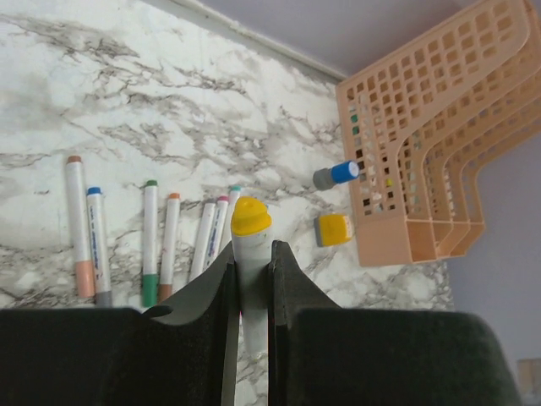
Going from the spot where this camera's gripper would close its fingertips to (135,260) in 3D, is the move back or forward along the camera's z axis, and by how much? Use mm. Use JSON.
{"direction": "forward", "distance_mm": 164}

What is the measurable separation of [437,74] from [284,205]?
28.2 centimetres

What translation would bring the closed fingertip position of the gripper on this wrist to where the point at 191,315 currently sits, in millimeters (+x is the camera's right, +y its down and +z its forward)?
(-10, 4, -80)

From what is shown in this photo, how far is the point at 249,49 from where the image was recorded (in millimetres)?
469

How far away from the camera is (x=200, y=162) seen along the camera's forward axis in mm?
381

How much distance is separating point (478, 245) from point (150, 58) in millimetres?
719

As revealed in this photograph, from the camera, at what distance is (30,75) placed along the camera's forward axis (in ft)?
0.942

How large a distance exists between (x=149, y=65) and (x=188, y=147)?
98 millimetres

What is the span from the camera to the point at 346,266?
51.0 centimetres

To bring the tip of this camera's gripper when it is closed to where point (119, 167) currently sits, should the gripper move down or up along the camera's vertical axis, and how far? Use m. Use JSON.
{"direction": "up", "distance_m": 0.058}

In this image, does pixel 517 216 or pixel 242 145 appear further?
pixel 517 216

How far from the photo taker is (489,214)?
0.697 metres

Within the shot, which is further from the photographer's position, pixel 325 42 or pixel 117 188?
pixel 325 42

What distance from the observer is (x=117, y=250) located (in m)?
0.305

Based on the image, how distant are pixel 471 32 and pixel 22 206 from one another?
1.761 ft

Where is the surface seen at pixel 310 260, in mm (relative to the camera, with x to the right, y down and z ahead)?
(52, 74, 463)

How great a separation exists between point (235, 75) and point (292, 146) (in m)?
0.126

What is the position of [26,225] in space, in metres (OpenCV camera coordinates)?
(-0.199, 0.014, 0.264)

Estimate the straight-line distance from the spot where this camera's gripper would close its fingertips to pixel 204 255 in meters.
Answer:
0.214

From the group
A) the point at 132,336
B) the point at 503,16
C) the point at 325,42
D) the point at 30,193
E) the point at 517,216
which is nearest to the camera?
the point at 132,336

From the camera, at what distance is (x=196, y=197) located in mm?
369

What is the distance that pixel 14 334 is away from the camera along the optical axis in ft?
0.107

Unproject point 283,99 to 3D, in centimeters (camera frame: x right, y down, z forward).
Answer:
(1.5, -16.1, 49.4)

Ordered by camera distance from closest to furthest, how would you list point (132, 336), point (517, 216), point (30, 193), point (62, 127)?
point (132, 336)
point (30, 193)
point (62, 127)
point (517, 216)

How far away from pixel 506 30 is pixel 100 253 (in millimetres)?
510

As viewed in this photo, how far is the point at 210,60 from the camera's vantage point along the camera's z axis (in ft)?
1.378

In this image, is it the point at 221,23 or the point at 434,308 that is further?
the point at 434,308
